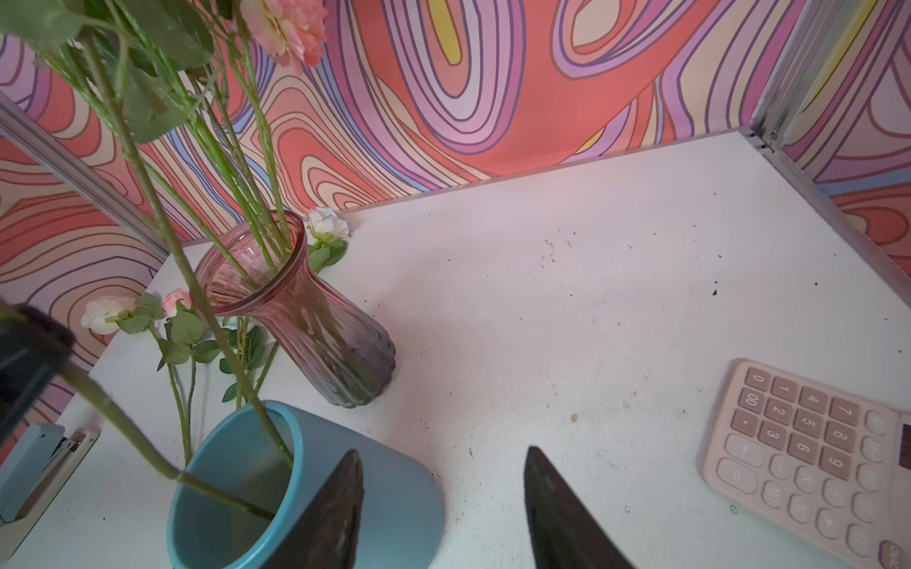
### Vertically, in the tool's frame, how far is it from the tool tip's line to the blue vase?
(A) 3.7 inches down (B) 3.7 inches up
A

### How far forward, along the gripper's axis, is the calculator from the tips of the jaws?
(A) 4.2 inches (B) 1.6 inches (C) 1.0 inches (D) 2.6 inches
A

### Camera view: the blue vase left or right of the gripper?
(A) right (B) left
B

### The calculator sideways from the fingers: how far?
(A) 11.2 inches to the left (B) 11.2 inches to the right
B

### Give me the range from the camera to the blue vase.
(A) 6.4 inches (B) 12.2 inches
A

